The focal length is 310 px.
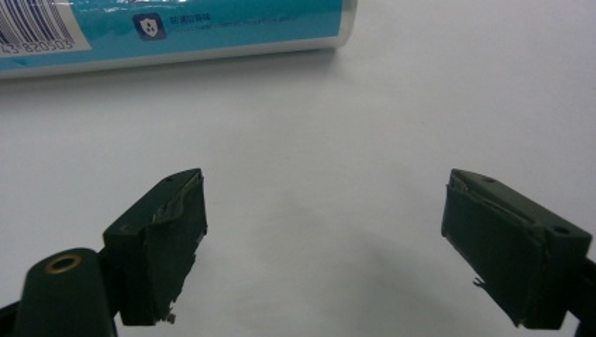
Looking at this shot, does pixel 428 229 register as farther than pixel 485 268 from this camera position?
Yes

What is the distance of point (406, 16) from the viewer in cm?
20.4

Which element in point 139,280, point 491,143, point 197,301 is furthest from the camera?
point 491,143

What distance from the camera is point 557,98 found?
175 mm

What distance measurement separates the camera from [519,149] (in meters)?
0.155

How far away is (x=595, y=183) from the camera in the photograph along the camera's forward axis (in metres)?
0.147

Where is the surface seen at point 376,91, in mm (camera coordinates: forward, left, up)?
(169, -43, 42)

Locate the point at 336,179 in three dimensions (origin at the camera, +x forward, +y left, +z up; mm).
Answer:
(141, -18, -5)

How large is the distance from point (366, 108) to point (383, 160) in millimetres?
32

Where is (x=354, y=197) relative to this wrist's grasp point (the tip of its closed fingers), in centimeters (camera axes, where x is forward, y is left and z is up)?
(2.4, -1.7, -0.6)

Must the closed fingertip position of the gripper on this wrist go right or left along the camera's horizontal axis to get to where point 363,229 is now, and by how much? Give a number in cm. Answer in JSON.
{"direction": "right", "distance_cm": 1.9}

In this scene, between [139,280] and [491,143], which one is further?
[491,143]

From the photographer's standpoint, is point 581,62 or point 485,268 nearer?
point 485,268

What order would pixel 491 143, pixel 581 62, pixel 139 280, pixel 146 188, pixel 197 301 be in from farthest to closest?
pixel 581 62 > pixel 491 143 > pixel 146 188 > pixel 197 301 > pixel 139 280

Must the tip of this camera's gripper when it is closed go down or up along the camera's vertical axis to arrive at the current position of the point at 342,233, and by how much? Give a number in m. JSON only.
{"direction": "down", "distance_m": 0.021}

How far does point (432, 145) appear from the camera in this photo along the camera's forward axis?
0.502 ft

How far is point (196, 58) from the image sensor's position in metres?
0.161

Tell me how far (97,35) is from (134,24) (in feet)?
0.060

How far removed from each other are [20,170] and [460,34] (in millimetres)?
255

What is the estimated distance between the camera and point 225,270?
11.9 centimetres

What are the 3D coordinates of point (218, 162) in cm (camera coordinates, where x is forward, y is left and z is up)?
(14.3, 3.7, 0.3)

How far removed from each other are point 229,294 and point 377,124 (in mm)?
106

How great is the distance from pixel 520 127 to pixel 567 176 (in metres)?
0.032

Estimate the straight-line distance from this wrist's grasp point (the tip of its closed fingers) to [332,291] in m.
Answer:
0.041

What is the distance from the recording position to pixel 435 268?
12.3cm

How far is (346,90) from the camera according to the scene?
0.168 meters

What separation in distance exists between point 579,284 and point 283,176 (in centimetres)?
10.3
